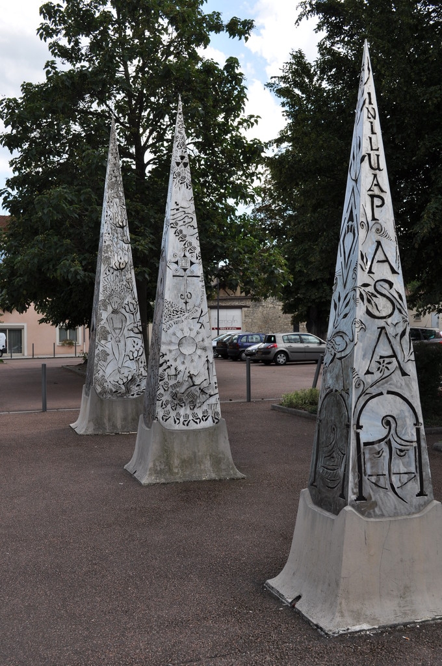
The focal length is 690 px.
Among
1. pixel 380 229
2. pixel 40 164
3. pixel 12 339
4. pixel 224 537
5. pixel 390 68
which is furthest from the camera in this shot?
pixel 12 339

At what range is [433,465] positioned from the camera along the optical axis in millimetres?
8133

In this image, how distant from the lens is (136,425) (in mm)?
11016

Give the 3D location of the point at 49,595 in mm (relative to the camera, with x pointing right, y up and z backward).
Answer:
(-1065, -1630, -4301)

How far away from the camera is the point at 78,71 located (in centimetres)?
1845

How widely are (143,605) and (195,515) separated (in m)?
2.02

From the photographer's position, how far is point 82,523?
233 inches

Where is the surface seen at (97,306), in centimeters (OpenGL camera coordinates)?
(-199, 43, -1120)

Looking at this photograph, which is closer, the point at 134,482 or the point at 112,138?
the point at 134,482

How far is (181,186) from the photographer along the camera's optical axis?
809cm

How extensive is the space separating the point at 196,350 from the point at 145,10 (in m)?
14.5

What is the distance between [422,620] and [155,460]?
4071 millimetres

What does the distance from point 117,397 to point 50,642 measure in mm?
7534

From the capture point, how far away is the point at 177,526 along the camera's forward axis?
5793 millimetres

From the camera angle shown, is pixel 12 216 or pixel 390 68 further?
pixel 12 216

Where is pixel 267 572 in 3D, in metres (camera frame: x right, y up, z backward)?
(0.31, -1.61, -4.68)

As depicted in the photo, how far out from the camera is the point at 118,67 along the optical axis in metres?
18.7

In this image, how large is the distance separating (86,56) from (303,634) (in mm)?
18614

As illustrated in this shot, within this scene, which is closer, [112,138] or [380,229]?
[380,229]

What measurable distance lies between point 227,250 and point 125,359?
823cm

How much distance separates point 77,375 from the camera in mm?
26281

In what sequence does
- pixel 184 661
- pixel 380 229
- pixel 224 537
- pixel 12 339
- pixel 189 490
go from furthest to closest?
pixel 12 339
pixel 189 490
pixel 224 537
pixel 380 229
pixel 184 661

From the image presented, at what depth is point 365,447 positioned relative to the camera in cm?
395
